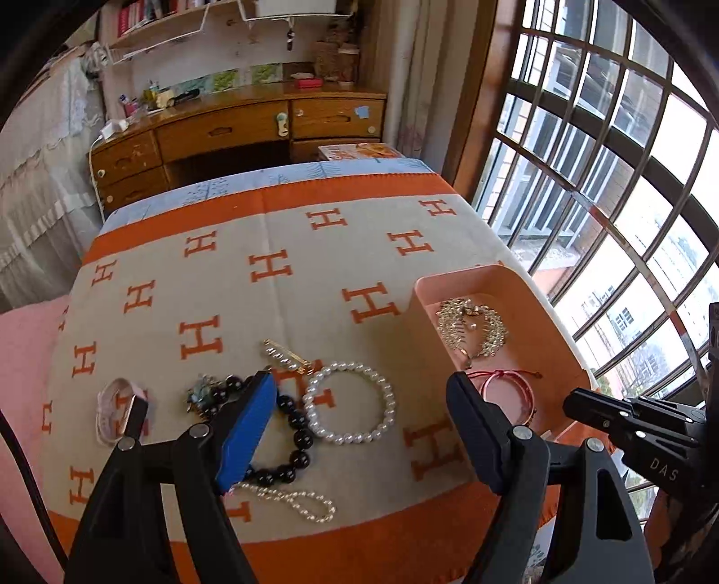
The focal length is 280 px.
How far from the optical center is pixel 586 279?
0.545 meters

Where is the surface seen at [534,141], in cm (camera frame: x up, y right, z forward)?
(45.5, 49.4, 55.4)

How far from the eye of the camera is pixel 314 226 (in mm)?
344

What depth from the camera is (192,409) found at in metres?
0.191

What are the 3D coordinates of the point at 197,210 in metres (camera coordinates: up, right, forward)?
(0.147, -0.249, 0.361)

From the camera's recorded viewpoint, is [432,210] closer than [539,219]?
Yes

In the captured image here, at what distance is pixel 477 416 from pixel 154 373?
0.266m

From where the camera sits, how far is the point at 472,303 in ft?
0.924

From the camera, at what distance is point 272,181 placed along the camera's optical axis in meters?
0.420

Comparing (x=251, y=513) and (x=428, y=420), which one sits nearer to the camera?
(x=251, y=513)

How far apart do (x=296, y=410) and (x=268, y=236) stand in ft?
0.717

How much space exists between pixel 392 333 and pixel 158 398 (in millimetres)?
229

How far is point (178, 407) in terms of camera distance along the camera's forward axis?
0.191m

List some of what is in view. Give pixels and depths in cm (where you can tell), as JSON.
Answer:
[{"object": "blanket", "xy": [292, 252], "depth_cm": 31.2}, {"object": "pink band", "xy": [118, 411]}, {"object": "black bead bracelet", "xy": [300, 433]}, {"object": "white pearl bracelet", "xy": [349, 403]}, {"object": "tray", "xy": [536, 335], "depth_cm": 23.9}, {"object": "pearl hair clip", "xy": [288, 356], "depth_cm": 23.3}]

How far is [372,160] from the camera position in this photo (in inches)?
19.43

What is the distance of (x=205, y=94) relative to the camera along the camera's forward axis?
89.8 centimetres

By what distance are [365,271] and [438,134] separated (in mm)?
798

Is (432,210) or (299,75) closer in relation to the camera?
(432,210)
